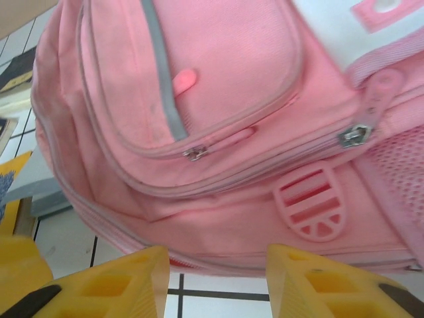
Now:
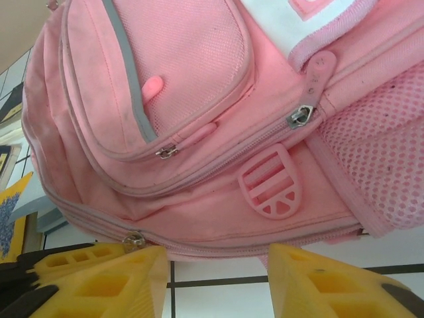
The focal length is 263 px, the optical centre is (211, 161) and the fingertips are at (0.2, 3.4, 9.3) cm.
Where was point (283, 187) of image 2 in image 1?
[327, 208]
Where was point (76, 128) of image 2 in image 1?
[90, 112]
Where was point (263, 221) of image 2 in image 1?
[298, 242]
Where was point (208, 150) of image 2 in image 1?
[242, 157]
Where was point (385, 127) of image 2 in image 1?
out of view
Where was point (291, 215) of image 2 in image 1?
[333, 239]
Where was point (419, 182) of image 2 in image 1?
out of view
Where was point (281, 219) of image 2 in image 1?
[321, 242]
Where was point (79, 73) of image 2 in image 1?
[100, 53]
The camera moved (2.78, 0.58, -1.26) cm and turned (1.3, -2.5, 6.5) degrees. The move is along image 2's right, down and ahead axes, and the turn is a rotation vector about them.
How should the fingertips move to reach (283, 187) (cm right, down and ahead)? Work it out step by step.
Same point in image 1: (327, 208)
Lens distortion: small
Without the rotation = (327, 208) rotated by (-1.3, 2.5, -6.5) degrees = (347, 201)
Shift in x = 347 - 283 = 64 px
Pixels from centre = 347 - 211 = 136 px
Depth = (focal length * move right - pixels from centre * move ahead) / shift = (263 * 2.78 - 136 * (-1.26)) / 64 = (731.14 - (-171.36)) / 64 = 902.5 / 64 = 14.1 cm
Right of the camera = (x - centre x) * depth / focal length = (283 - 211) * 14.1 / 263 = 3.9 cm
Down from the camera = (y - centre y) * depth / focal length = (187 - 161) * 14.1 / 263 = 1.4 cm
Offset = (right, down, depth) - fingertips = (3.9, 1.4, 14.1) - (0.2, 3.4, 9.3) = (3.7, -2.0, 4.8) cm
Between the fingers? no
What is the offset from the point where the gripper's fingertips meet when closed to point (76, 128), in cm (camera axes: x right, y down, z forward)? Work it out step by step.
Same point in image 1: (90, 112)
Lens distortion: small
Without the rotation = (90, 112) rotated by (-1.3, 2.5, -6.5) degrees = (100, 132)
Shift in x = 100 - 76 = 24 px
Pixels from centre = 100 - 211 = -111 px
Depth = (focal length * move right - pixels from centre * move ahead) / shift = (263 * 2.78 - (-111) * (-1.26)) / 24 = (731.14 - 139.86) / 24 = 591.28 / 24 = 24.6 cm
Right of the camera ≈ -12.8 cm
Down from the camera ≈ -3.1 cm
Offset = (right, down, depth) - fingertips = (-12.8, -3.1, 24.6) - (0.2, 3.4, 9.3) = (-13.0, -6.5, 15.3) cm
Between the fingers? no
